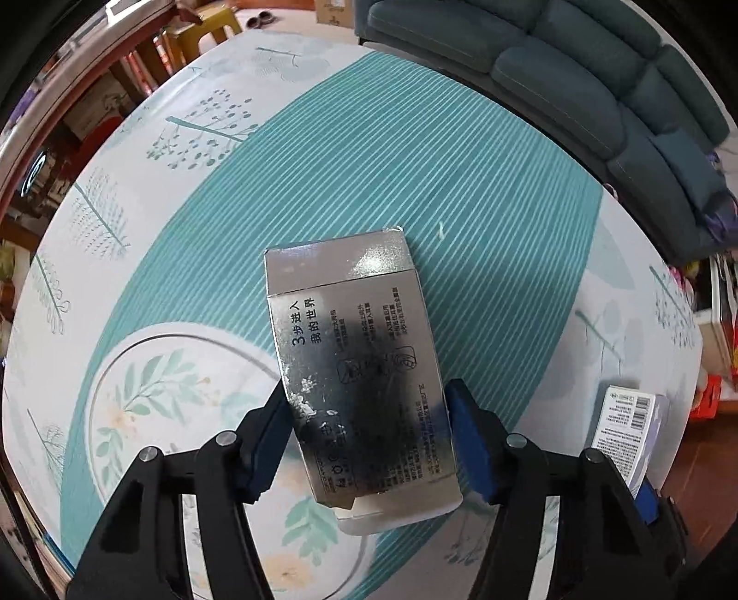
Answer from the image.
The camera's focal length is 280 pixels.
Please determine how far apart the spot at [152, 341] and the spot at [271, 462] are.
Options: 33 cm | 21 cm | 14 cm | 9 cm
9 cm
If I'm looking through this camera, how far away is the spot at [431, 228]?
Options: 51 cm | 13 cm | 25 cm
13 cm
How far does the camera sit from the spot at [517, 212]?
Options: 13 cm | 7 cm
13 cm
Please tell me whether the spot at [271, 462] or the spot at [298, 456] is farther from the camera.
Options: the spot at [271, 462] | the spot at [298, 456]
the spot at [298, 456]
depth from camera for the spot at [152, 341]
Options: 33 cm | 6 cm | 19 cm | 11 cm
11 cm
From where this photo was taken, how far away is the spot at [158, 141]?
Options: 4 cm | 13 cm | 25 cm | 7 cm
13 cm
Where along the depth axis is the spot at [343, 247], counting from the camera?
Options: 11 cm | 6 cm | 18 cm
11 cm
